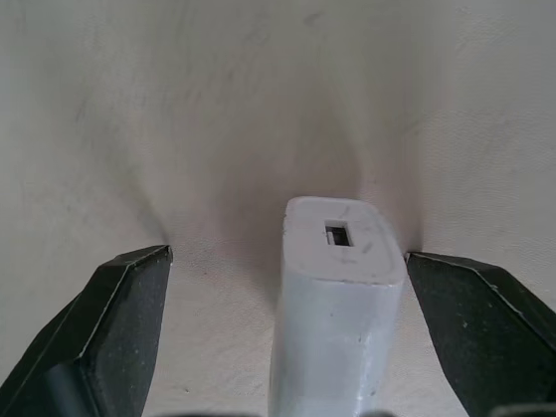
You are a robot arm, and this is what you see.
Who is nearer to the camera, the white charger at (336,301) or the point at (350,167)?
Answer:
white charger at (336,301)
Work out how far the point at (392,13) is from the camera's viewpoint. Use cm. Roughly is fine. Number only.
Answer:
9
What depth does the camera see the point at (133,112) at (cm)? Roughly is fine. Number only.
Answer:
10
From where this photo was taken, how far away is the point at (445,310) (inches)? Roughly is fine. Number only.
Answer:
3
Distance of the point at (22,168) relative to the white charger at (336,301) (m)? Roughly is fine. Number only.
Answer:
0.09
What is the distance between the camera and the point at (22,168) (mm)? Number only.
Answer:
101
